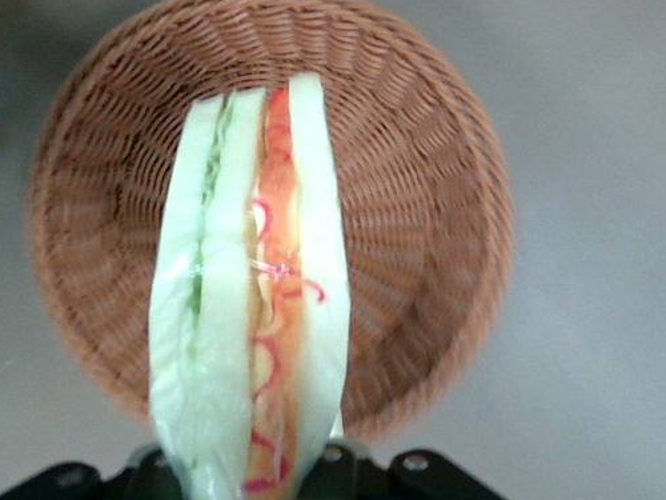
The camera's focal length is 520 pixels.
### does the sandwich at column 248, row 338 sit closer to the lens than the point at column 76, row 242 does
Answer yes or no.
Yes

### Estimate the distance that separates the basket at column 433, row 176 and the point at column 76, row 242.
I get 9 inches.

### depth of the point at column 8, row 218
Looks like 15 inches.

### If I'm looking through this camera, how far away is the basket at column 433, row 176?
Looks like 13 inches.

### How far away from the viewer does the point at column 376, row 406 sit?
13 inches.

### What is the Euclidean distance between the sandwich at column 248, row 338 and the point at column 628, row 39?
About 13 inches.

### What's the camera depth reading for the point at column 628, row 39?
Depth: 13 inches.

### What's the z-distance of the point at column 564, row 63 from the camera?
The depth is 13 inches.

